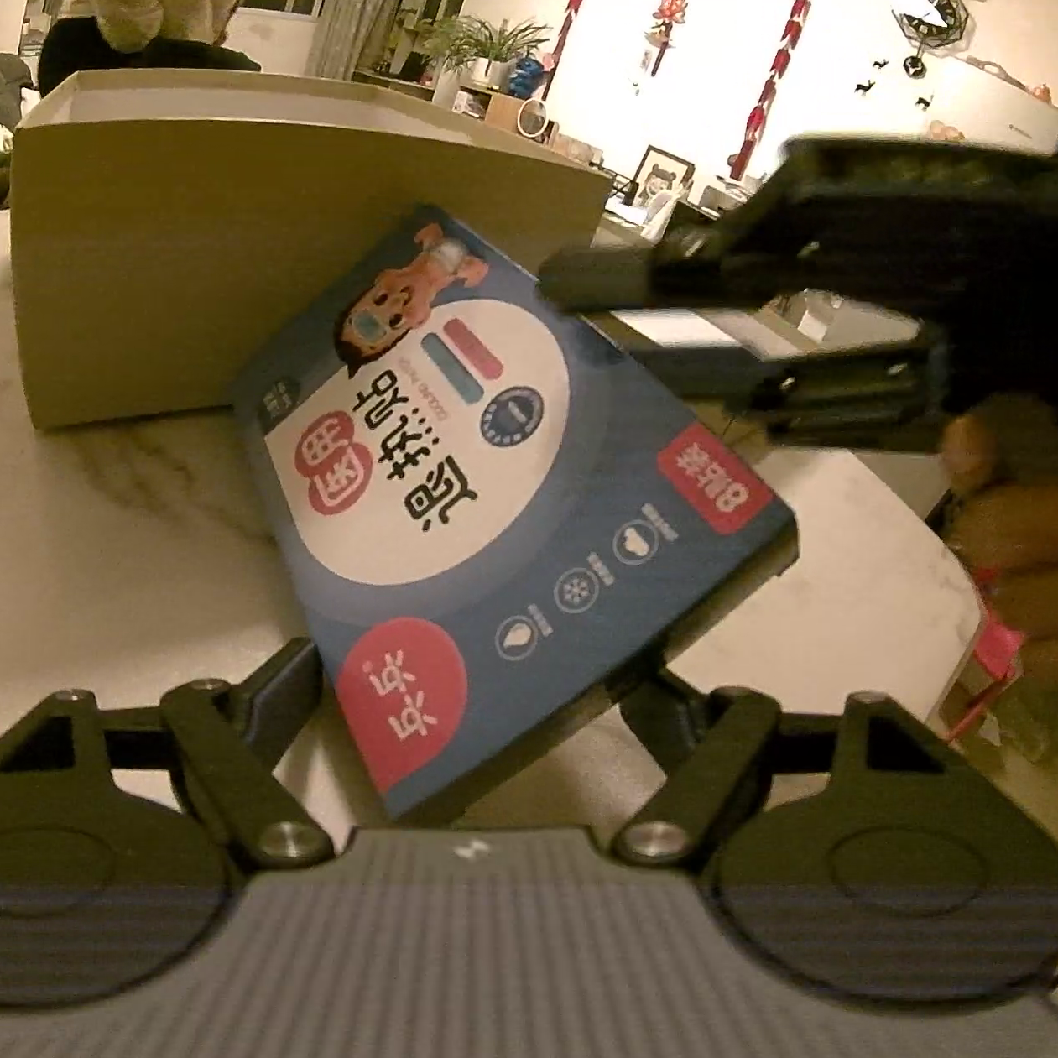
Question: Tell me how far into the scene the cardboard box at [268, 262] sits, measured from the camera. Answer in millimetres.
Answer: 198 mm

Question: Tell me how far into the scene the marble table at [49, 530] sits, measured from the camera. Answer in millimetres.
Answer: 180 mm

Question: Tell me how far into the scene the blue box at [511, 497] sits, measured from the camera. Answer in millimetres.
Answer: 138 mm

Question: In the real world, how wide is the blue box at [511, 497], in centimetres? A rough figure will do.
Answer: 10 cm

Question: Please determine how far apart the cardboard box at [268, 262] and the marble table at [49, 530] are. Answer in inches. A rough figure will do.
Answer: 5 in

